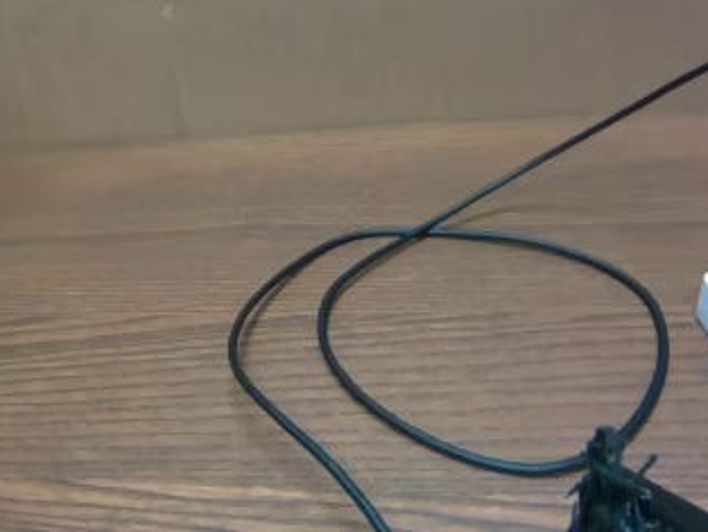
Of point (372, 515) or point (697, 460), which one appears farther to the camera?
point (697, 460)

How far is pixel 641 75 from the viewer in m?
0.608

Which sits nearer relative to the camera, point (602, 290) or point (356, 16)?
point (602, 290)

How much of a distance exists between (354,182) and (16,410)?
0.950 feet

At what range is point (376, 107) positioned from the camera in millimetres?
621

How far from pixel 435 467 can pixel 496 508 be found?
0.030 meters

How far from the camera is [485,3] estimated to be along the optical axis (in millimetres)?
577

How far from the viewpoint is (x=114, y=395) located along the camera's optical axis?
0.365m

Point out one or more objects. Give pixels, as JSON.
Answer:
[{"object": "cable", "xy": [333, 352]}]

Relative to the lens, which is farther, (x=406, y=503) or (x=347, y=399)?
(x=347, y=399)

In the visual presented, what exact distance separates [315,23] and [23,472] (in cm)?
40.8

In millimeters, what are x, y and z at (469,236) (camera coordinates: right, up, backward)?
(69, 19, -475)

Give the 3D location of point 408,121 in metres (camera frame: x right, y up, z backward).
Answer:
(0.043, 0.122, -0.627)

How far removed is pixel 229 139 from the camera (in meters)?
0.624

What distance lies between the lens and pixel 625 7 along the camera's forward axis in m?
0.580

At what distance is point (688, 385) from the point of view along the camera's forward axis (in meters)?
0.365

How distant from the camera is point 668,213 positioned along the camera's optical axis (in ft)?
1.607

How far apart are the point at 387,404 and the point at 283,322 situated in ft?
0.272
